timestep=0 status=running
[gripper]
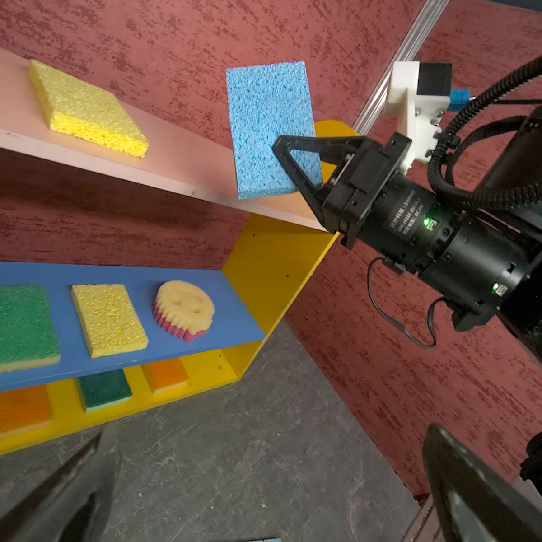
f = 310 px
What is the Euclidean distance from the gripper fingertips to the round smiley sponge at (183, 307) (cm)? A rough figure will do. Approx. 45 cm
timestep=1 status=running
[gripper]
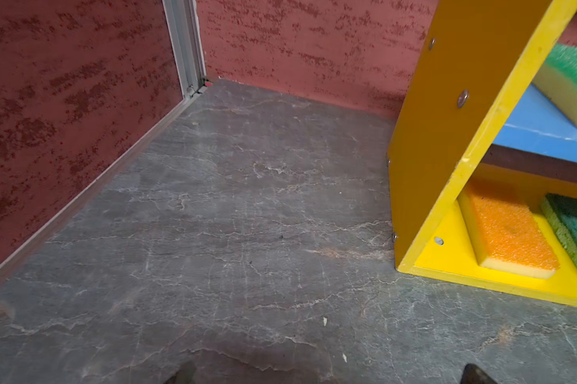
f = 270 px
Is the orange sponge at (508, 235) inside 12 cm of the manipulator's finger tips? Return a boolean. False
